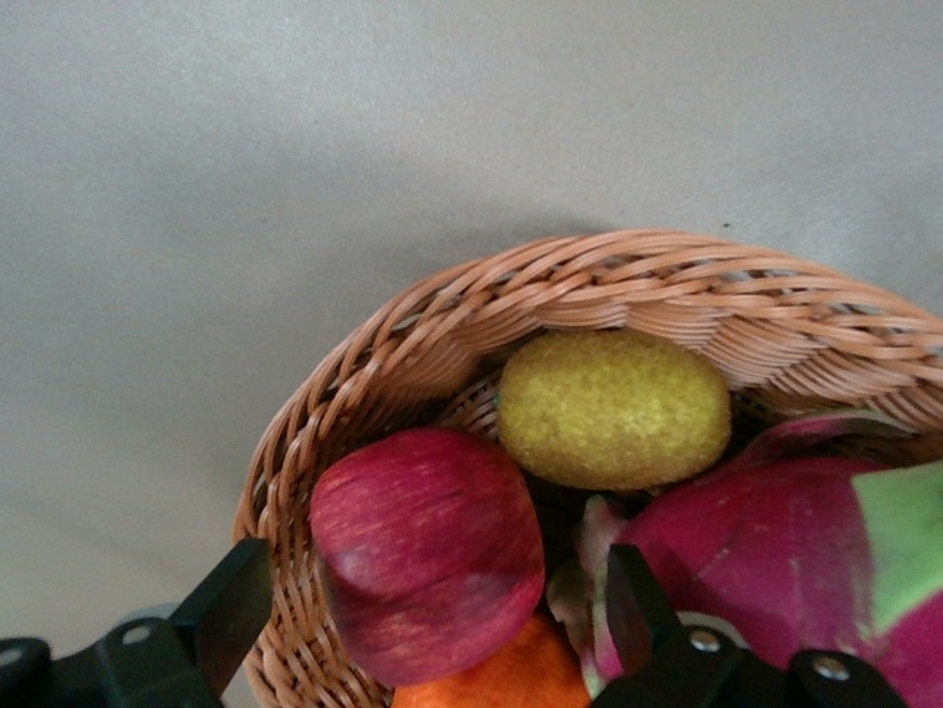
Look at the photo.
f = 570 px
1. Which way would a fan aimed from the orange @ x=479, y=683 at the dragon fruit @ x=766, y=561 push the air, right or left as seen by the camera? Format: JSON
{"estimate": "right"}
2. To push the rough yellow fruit @ x=615, y=409 away from the red apple, should I put my hand on the left or right side of the rough yellow fruit @ x=615, y=409, as seen from the camera? Format: JSON
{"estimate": "left"}
3. If the dragon fruit @ x=766, y=561 is pushed straight away from the orange @ x=479, y=683, which way does the dragon fruit @ x=766, y=561 slide in the image, left or right? Format: JSON
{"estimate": "right"}
4. Hauling the red apple over to the rough yellow fruit @ x=615, y=409, which side of the red apple is the trailing side, right or left? Format: JSON
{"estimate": "left"}
5. Suppose the image is rotated 180 degrees. Which of the rough yellow fruit @ x=615, y=409 or the red apple would end up nearer the bottom edge? Format: JSON
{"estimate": "the rough yellow fruit"}
